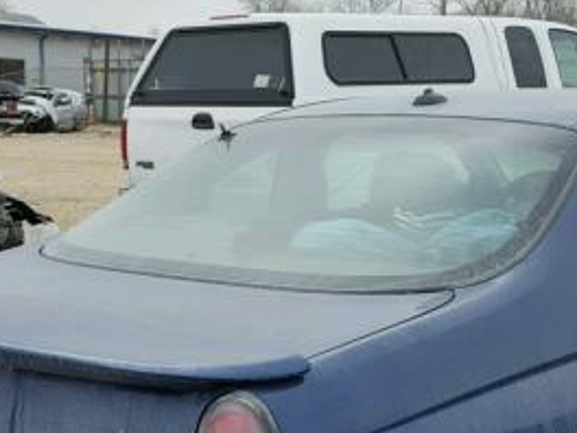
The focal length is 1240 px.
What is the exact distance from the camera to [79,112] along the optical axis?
3881cm

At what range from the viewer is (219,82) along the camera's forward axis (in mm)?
9454

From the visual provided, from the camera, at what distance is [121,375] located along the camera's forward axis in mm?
2141

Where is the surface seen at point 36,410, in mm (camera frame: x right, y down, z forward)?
(-457, 351, 2269)

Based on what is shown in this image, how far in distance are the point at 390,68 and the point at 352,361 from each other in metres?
7.72

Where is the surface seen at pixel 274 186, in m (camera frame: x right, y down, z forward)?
(-0.04, -0.08, 3.33)

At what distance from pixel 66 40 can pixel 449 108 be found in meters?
53.8

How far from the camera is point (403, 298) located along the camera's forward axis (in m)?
2.50

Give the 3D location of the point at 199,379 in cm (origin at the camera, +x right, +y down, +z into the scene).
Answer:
(-15, 27, 206)

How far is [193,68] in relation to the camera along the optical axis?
967cm

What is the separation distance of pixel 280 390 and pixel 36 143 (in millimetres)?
30262

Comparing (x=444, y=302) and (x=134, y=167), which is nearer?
(x=444, y=302)

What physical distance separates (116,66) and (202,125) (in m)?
39.0

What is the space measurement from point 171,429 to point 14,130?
3528 cm

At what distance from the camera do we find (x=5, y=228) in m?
7.12

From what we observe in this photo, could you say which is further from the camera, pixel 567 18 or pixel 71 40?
pixel 567 18

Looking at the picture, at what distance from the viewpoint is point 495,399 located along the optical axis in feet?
7.64

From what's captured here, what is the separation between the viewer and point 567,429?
242 cm

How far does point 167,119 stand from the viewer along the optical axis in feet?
31.2

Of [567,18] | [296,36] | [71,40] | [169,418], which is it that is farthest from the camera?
[567,18]

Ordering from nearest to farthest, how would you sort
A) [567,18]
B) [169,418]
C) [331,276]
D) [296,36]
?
[169,418] < [331,276] < [296,36] < [567,18]

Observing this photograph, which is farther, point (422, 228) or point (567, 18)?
point (567, 18)

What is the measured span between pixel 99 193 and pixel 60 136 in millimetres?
19003
